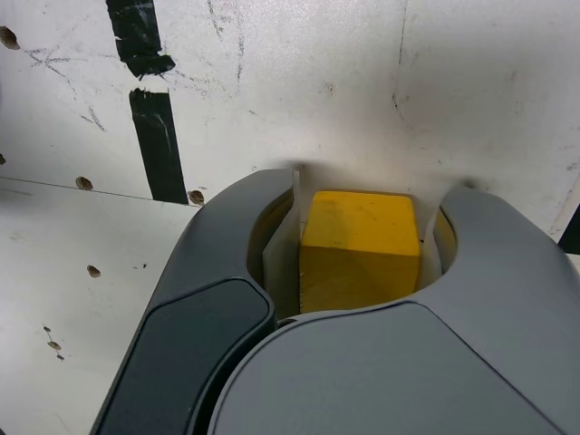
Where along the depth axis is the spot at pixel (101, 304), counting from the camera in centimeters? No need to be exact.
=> It's about 24 cm away.
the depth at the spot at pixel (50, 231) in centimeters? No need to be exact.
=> About 21 cm from the camera.
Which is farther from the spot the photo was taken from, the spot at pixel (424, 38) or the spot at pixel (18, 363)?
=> The spot at pixel (18, 363) is the more distant one.
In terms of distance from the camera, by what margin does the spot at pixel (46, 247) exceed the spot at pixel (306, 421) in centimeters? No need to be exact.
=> The spot at pixel (46, 247) is 17 cm farther back.
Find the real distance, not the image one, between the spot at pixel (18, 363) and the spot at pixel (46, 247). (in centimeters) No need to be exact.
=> Somewhere around 17 cm.
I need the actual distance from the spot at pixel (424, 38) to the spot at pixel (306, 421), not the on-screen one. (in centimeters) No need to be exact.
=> Around 12 cm.
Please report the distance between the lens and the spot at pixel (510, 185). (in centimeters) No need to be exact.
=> That's 13 cm.
